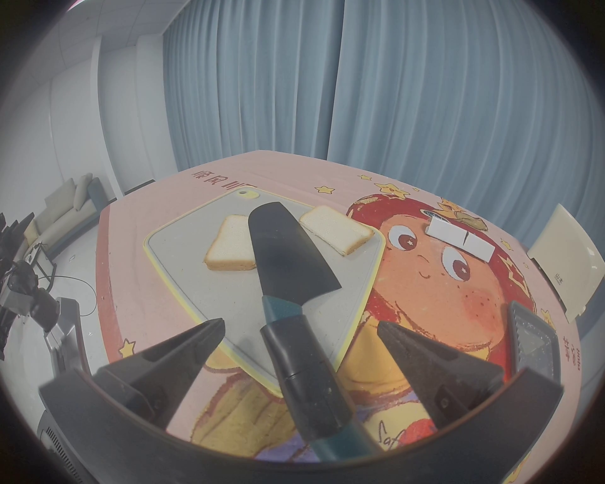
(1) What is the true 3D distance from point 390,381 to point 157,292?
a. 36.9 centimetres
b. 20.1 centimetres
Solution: b.
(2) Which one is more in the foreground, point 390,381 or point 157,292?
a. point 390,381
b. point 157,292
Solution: a.
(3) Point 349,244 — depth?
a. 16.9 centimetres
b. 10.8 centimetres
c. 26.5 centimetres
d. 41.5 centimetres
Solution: a.
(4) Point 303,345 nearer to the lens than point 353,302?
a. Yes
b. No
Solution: a.
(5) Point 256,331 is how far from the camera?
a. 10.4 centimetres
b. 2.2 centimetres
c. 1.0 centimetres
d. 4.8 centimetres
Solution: a.
